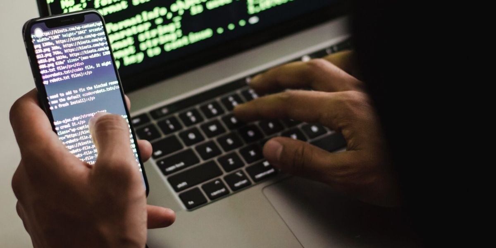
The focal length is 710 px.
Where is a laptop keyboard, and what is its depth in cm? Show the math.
Pixel: (220, 141)
Edge pixels: (152, 157), (339, 133)
Apparent size = sqrt((339 - 152)**2 + (157 - 133)**2) = 189 px
True size ~ 15.9 cm
Distance = focal length * true size / apparent size = 710 * 15.9 / 189 = 59.7 cm
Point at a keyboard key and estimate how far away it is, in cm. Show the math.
Pixel: (194, 176)
Edge pixels: (170, 184), (219, 168)
Apparent size = sqrt((219 - 170)**2 + (184 - 168)**2) = 52 px
True size ~ 4.1 cm
Distance = focal length * true size / apparent size = 710 * 4.1 / 52 = 56.0 cm
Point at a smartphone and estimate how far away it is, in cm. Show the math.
Pixel: (76, 78)
Edge pixels: (54, 15), (146, 194)
Apparent size = sqrt((146 - 54)**2 + (194 - 15)**2) = 201 px
True size ~ 14.5 cm
Distance = focal length * true size / apparent size = 710 * 14.5 / 201 = 51.2 cm
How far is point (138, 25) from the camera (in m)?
0.607
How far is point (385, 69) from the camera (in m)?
0.365
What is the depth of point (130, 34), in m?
0.606
